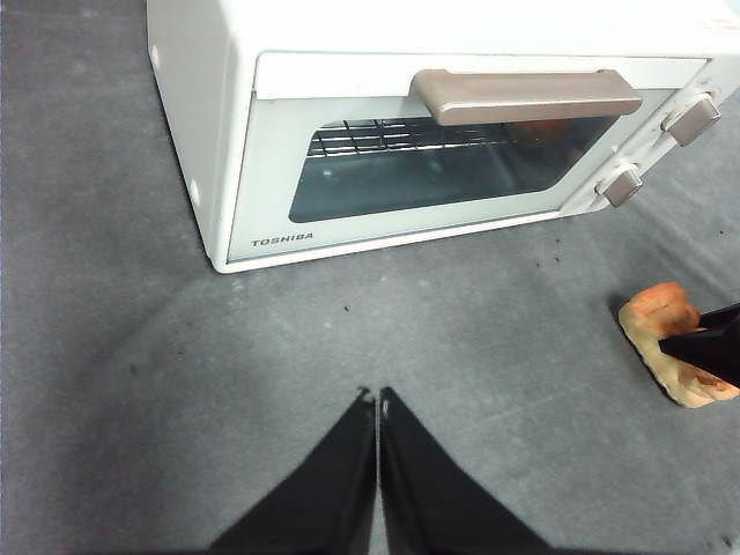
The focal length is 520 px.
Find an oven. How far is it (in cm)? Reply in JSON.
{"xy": [232, 128], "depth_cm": 23.7}
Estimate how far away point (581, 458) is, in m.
0.385
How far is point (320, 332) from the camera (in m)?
0.370
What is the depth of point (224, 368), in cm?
33.6
